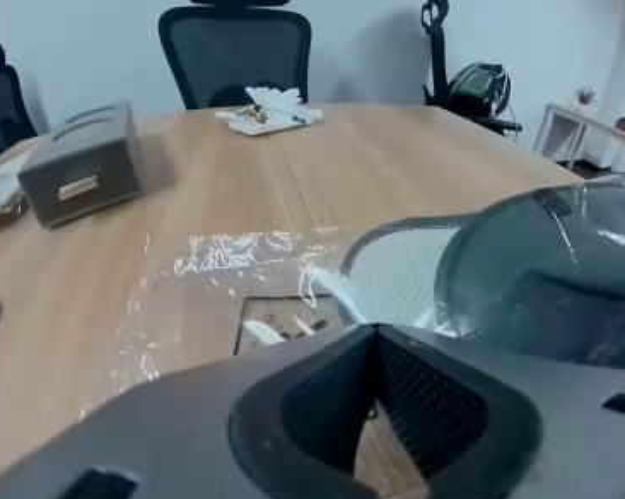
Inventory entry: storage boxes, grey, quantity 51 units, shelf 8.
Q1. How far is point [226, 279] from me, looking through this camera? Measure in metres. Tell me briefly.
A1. Around 0.183m.

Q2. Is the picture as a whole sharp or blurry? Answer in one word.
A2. Blurry

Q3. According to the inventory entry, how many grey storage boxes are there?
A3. The entry lists 51 units of grey storage boxes.

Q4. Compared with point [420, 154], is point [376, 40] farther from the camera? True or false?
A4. True.

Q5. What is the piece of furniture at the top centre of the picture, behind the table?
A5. A black mesh-backed office chair

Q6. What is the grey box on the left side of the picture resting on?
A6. The wooden table

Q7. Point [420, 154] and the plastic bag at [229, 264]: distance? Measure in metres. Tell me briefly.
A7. Best guess: 0.308m.

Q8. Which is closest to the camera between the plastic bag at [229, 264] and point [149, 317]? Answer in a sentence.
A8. Point [149, 317] is the nearer one.

